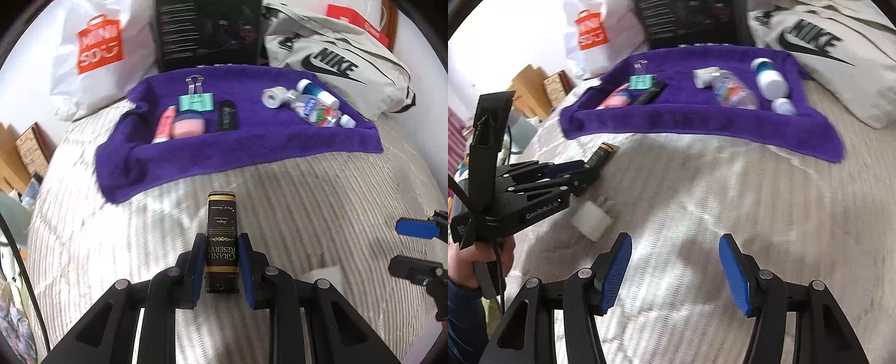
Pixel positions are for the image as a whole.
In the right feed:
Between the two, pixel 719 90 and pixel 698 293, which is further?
pixel 719 90

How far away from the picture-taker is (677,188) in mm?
182

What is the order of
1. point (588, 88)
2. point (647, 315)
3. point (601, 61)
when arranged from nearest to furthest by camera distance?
point (647, 315) → point (588, 88) → point (601, 61)

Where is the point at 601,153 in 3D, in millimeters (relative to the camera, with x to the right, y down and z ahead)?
(-89, -37, 223)

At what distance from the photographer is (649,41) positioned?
35.8 cm

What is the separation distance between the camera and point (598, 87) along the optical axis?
0.284m

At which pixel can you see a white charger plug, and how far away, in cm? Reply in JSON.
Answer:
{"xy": [592, 218], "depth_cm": 16.2}

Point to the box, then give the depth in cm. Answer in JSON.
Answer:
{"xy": [601, 155], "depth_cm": 22.2}

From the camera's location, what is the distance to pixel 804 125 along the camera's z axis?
0.142 metres

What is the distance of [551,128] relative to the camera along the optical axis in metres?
0.349

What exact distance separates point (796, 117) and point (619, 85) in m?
0.313

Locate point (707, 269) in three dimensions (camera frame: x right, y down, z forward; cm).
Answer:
(2.8, 6.9, 13.5)

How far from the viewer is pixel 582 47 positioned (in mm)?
326

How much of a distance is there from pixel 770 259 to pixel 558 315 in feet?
0.713

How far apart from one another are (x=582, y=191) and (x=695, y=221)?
13.8 centimetres

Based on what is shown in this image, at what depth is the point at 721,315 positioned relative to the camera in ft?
0.370

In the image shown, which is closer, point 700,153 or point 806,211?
point 806,211

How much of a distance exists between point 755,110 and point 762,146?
4.2cm

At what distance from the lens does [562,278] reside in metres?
0.160
